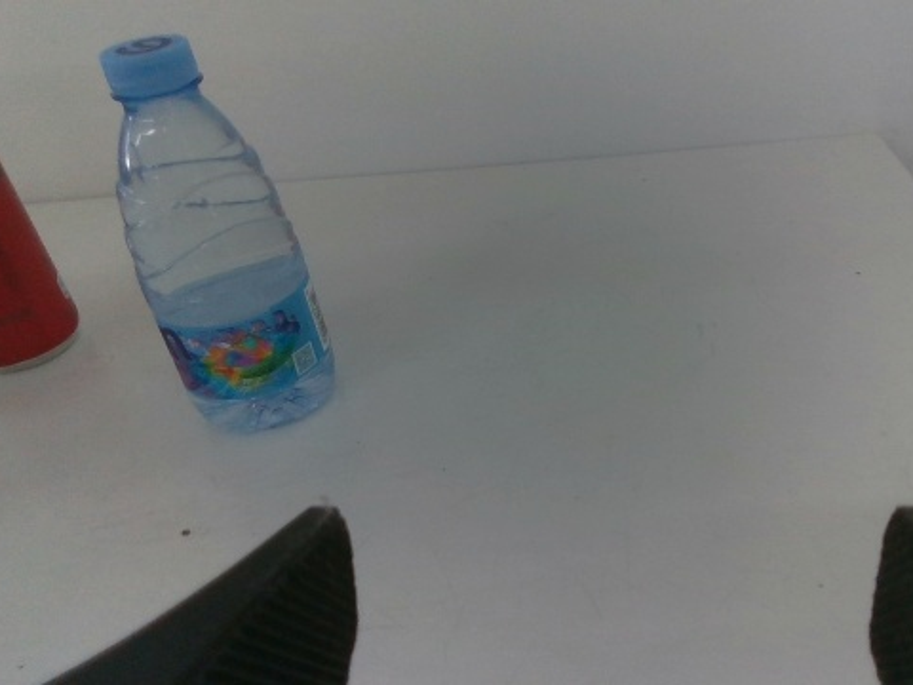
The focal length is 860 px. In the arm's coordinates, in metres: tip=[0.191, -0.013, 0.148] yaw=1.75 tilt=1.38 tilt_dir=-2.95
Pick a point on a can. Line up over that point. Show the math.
Can: at (8, 269)
Going straight down, the gripper lands: below the image
Gap right in the image ≈ -0.286 m
Gap up in the image ≈ 0.292 m
Image right, in the arm's axes = (cos(yaw), sin(yaw)) = (cos(1.75), sin(1.75)) = (-0.178, 0.984)
Image up, in the arm's axes = (-sin(yaw), cos(yaw)) = (-0.984, -0.178)
Move = gap right · image right + gap up · image up = -0.286 · (-0.178, 0.984) + 0.292 · (-0.984, -0.178) = (-0.236, -0.333) m
Target = tip + move = (0.191, -0.013) + (-0.236, -0.333) = (-0.045, -0.346) m
Distance to move = √((-0.236)² + (-0.333)²) = 0.408 m
Lined up to begin with (within 0.02 m)? 0.408 ≥ 0.02, so no
